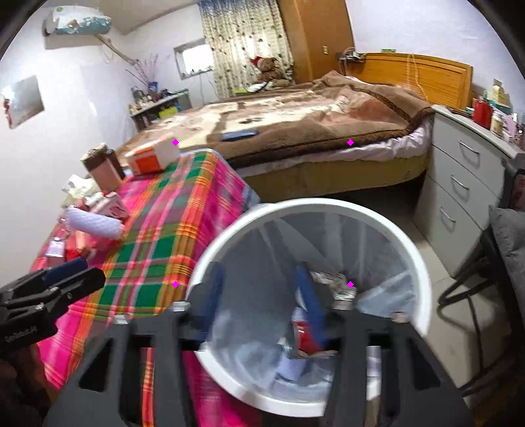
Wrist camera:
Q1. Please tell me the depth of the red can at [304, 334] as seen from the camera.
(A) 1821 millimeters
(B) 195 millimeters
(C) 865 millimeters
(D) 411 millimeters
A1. (B)

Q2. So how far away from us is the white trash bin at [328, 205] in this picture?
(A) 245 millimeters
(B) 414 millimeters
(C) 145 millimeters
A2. (A)

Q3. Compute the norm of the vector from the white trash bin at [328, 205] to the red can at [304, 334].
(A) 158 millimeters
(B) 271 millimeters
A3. (A)

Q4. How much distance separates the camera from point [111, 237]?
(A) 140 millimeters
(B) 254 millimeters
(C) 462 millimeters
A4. (B)

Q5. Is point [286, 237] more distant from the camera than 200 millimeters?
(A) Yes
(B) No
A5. (A)

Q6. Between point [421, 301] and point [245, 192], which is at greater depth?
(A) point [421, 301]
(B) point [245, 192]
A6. (B)

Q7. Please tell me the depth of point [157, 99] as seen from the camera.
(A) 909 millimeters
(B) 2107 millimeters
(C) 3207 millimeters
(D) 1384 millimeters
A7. (B)

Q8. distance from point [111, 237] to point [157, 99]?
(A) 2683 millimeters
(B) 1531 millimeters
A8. (A)

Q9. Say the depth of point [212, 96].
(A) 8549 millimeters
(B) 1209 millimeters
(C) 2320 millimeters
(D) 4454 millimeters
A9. (C)

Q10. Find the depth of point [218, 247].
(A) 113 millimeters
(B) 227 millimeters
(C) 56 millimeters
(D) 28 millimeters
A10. (B)

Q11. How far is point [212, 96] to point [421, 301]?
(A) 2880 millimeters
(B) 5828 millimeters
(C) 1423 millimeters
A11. (A)

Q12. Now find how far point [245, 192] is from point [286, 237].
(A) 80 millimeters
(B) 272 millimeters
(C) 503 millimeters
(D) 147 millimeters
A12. (B)

